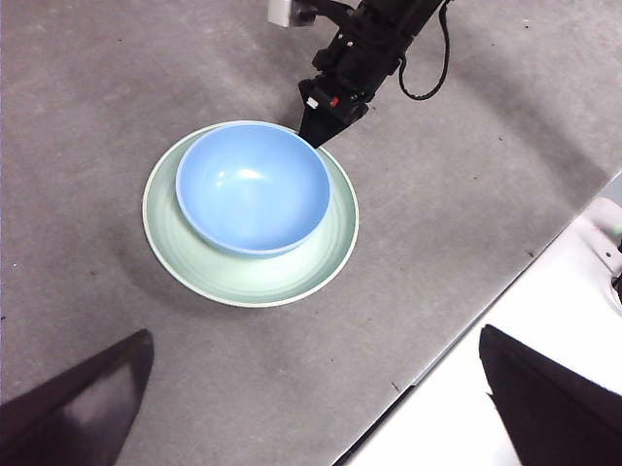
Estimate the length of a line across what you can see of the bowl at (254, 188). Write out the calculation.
Actual size ≈ 14.2 cm
Edges: (176, 189), (330, 189)
Apparent size = 330 - 176 = 154 px
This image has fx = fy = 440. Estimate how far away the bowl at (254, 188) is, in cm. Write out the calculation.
Distance from the camera = focal length * actual size / apparent size = 440 * 14.2 / 154 = 40.6 cm
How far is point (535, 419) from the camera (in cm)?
9.4
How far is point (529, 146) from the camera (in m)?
0.564
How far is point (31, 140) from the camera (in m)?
0.434
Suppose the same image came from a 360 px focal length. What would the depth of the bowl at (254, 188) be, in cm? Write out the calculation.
Distance from the camera = focal length * actual size / apparent size = 360 * 14.2 / 154 = 33.2 cm
